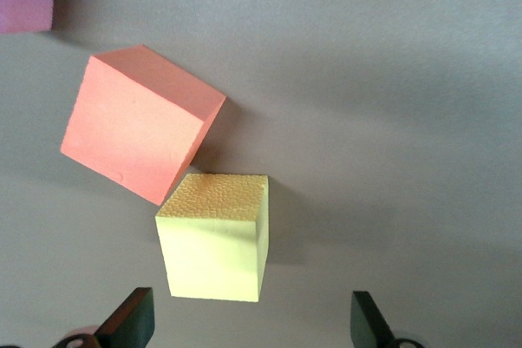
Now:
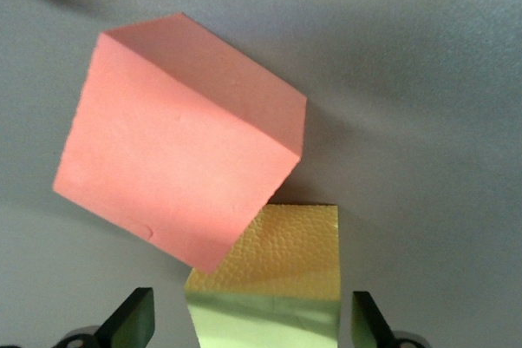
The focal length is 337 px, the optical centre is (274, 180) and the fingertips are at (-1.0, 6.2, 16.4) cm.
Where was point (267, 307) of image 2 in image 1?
[209, 226]
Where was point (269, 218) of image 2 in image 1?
[218, 181]
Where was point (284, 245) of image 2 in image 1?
[226, 195]
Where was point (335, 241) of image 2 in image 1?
[260, 193]
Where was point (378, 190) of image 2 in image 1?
[289, 160]
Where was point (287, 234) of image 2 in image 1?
[229, 190]
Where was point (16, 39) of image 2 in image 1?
[33, 64]
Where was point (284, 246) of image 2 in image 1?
[226, 195]
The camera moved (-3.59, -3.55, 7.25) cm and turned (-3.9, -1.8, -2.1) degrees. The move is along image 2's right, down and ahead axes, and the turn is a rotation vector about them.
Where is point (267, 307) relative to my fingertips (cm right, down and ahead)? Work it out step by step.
Match in image 1: (209, 226)
Lens distortion: small
With the camera's turn undone = (209, 226) rotated by (3.9, 1.8, 2.1) degrees = (219, 200)
Parallax in y = 200 − 307 = -107 px
Pixels from centre = 200 − 180 = 20 px
Depth = (focal length × move down − pixels from centre × move ahead) / parallax = (337 × (-3.55) − 20 × 7.25) / (-107) = (-1196.35 − 145) / (-107) = -1341.35 / (-107) = 12.5 cm
Right of the camera = (x − centre x) × depth / focal length = (267 − 274) × 12.5 / 337 = -0.3 cm
Down from the camera = (y − centre y) × depth / focal length = (307 − 180) × 12.5 / 337 = 4.7 cm
Offset = (right, down, depth) − fingertips = (-0.3, 4.7, 12.5) − (-1.0, 6.2, 16.4) = (0.7, -1.5, -3.9) cm
Between the fingers? no
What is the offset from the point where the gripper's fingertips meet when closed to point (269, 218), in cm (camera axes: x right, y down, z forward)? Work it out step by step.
Match in image 1: (218, 181)
Lens distortion: small
With the camera's turn undone = (218, 181) rotated by (3.9, 1.8, 2.1) degrees = (229, 156)
Parallax in y = 156 − 218 = -62 px
Pixels from centre = 156 − 180 = -24 px
Depth = (focal length × move down − pixels from centre × move ahead) / parallax = (337 × (-3.55) − (-24) × 7.25) / (-62) = (-1196.35 − (-174)) / (-62) = -1022.35 / (-62) = 16.5 cm
Right of the camera = (x − centre x) × depth / focal length = (269 − 274) × 16.5 / 337 = -0.2 cm
Down from the camera = (y − centre y) × depth / focal length = (218 − 180) × 16.5 / 337 = 1.9 cm
Offset = (right, down, depth) − fingertips = (-0.2, 1.9, 16.5) − (-1.0, 6.2, 16.4) = (0.8, -4.3, 0.1) cm
Between the fingers? no
